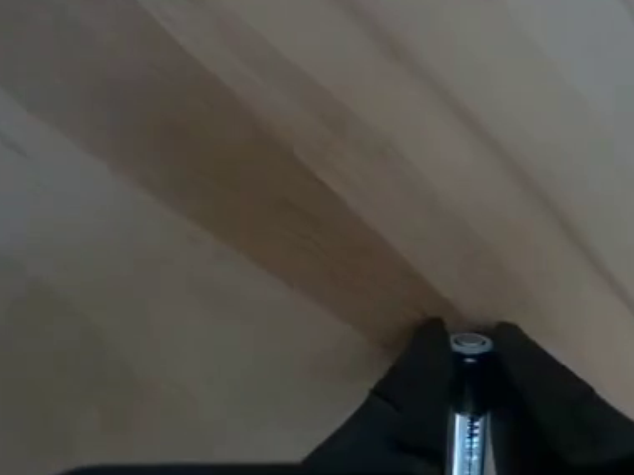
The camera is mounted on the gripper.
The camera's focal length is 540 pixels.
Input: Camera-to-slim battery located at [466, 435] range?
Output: 90 mm.
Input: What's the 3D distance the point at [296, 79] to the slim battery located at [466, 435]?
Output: 66 mm.
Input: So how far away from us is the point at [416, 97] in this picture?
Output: 88 mm.
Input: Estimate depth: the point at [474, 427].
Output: 90 mm.
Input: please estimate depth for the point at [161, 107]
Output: 87 mm.
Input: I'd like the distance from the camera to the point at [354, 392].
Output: 99 mm.
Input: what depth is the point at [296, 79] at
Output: 87 mm.
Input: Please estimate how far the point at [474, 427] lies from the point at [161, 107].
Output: 73 mm.
